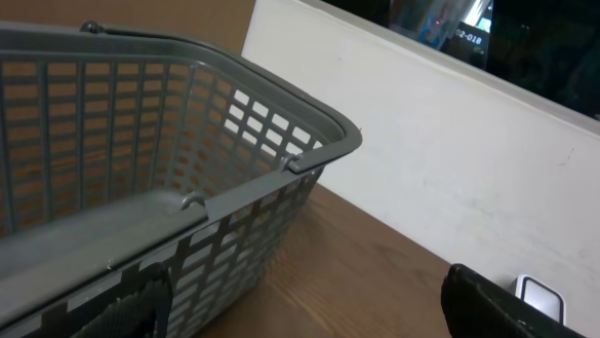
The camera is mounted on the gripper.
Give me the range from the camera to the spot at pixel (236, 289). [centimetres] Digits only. 38.5
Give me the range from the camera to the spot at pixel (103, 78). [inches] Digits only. 15.2
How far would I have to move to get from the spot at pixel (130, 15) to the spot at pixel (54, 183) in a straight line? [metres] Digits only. 0.286
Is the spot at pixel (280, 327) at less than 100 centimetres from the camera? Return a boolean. true
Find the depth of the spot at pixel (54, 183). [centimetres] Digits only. 39.7
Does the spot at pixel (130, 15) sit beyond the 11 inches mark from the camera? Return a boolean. true
